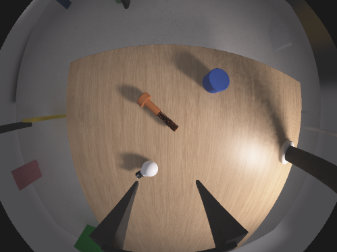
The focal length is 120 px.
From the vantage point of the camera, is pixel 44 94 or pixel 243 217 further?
pixel 44 94

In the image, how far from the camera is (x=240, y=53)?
3.372ft

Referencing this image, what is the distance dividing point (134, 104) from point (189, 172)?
20.6 cm

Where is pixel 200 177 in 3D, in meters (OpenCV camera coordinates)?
(0.082, 0.133, 0.268)

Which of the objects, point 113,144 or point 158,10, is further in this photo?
point 158,10

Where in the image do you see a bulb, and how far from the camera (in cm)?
[147, 169], 22.6 cm

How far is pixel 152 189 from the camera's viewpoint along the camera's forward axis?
0.273m

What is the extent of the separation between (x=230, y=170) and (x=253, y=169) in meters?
0.093

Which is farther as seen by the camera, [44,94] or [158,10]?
[44,94]

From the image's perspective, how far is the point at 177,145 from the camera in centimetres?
25.5

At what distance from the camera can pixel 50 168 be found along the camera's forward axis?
1.281 metres

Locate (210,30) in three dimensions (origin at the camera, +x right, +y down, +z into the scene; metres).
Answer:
(0.509, -1.170, 0.987)

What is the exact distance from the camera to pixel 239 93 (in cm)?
23.7

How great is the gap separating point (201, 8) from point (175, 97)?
1.742 metres

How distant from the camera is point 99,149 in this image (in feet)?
0.843

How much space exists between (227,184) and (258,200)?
0.233 meters

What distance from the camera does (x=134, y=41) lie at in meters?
1.017

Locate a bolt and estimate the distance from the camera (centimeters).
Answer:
(155, 110), 22.1 centimeters

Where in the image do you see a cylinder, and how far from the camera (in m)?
(216,81), 0.192 m

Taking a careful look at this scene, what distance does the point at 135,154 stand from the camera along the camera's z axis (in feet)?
0.846
